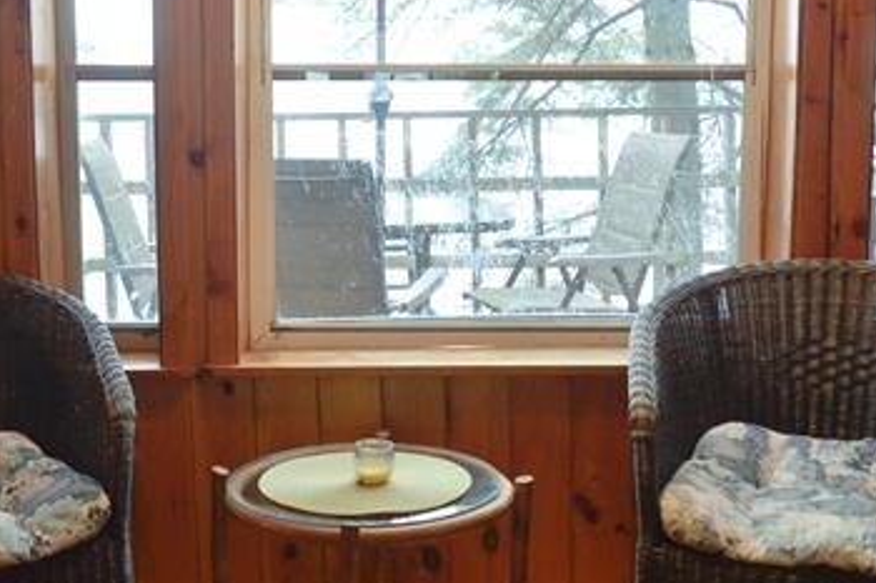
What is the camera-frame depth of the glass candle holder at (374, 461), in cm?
218.6
